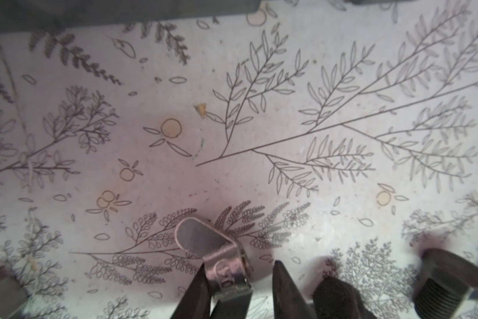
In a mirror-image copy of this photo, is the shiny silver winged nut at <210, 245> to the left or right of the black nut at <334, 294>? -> right
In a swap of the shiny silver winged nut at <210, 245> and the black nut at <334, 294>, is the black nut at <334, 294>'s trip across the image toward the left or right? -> left
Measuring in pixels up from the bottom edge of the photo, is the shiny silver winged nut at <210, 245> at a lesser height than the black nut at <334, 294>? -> no
